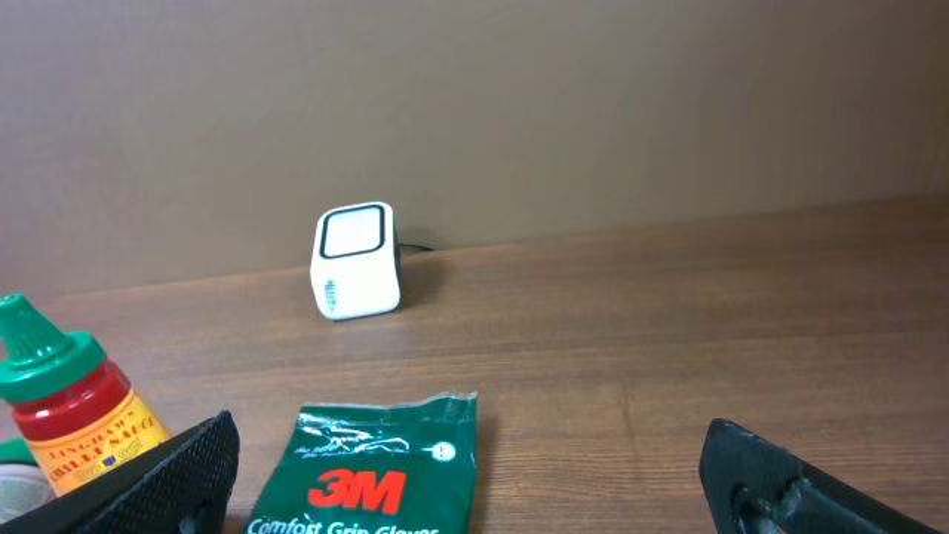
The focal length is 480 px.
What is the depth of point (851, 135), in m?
0.55
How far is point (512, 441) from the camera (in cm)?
33.2
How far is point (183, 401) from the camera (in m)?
0.43
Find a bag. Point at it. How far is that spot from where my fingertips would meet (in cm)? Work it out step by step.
Where the fingertips would meet: pixel (469, 442), depth ≈ 9.5 cm
Bag: pixel (374, 475), depth ≈ 30.2 cm
Ahead = object depth − fingertip depth = 30.2 − 9.5 = 20.7 cm
Right of the fingertips ≈ -6.0 cm
Down from the fingertips ≈ 9.8 cm
Total distance = √(ahead² + right² + down²) = √(20.7² + (-6.0)² + 9.8²) = 23.7 cm
